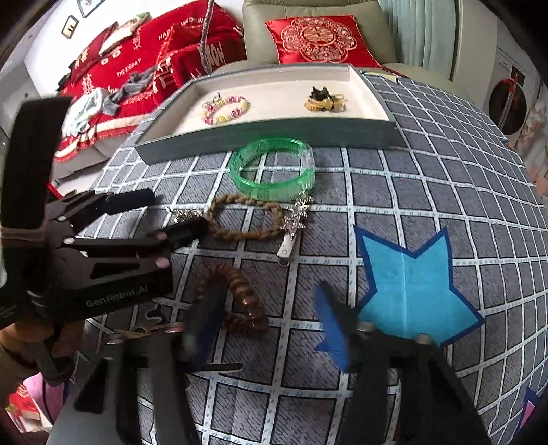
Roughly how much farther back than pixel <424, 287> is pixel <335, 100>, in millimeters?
109
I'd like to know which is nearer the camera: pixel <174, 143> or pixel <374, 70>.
pixel <174, 143>
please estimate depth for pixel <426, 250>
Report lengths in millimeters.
125
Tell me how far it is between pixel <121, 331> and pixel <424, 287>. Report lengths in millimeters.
231
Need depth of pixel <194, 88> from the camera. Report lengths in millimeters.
311
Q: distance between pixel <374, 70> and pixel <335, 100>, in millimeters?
602
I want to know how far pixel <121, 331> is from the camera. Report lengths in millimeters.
127
